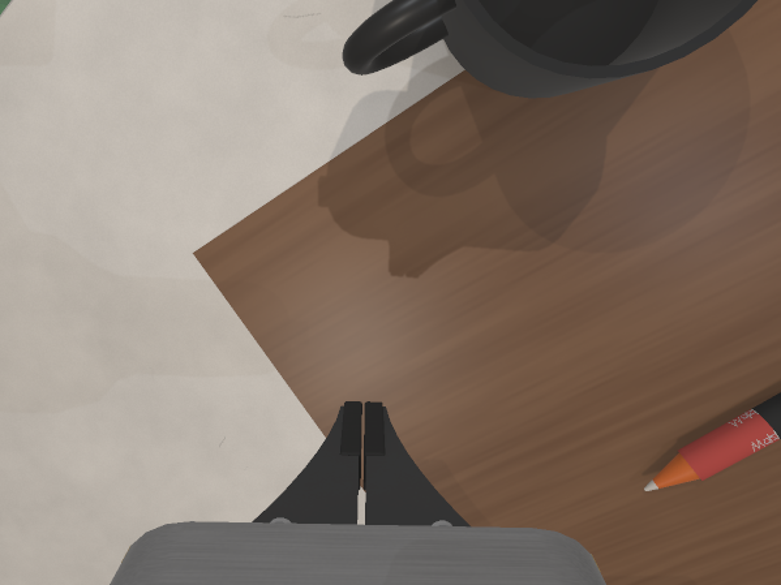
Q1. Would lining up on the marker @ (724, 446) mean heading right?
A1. yes

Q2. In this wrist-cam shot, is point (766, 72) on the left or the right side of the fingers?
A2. right

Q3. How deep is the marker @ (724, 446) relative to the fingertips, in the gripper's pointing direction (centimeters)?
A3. 4.9 cm

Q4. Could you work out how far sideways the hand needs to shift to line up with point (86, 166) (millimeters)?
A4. left 130 mm

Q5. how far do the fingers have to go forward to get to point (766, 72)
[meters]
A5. 0.070 m

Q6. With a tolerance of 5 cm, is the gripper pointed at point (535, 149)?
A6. no

